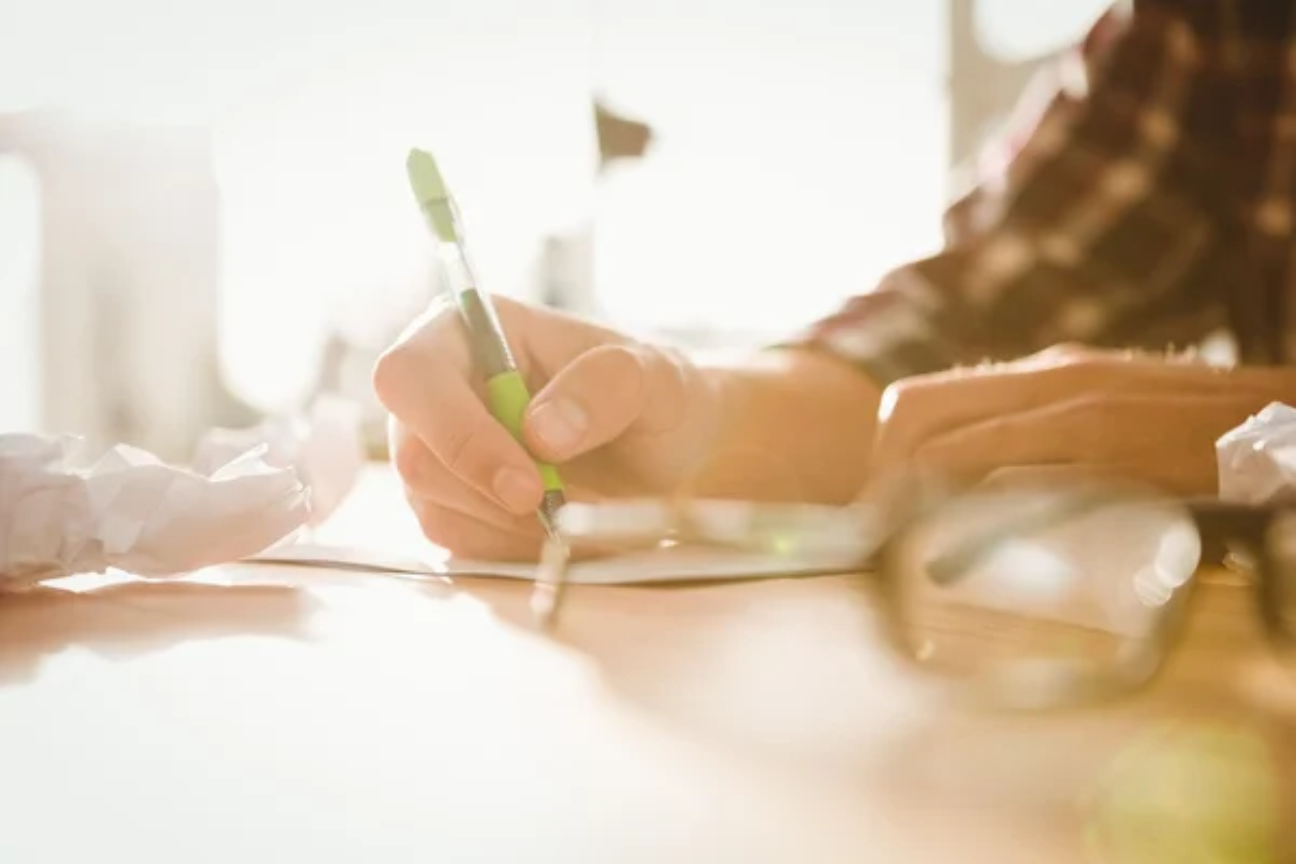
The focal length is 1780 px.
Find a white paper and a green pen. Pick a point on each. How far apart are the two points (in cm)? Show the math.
White paper: pixel (577, 571), depth ~ 50.9 cm
Green pen: pixel (480, 318), depth ~ 55.2 cm
Gap across the image ~ 8.2 cm
Depth gap = 55.2 - 50.9 = 4.3 cm
Straight-line distance = sqrt(gap across the image**2 + depth gap**2) = sqrt(8.2**2 + 4.3**2) = 9.3 cm
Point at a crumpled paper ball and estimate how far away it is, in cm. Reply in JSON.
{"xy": [301, 450], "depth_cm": 65.9}
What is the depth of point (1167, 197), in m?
0.73
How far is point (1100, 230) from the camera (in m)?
0.72
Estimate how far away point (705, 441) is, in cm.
63.0
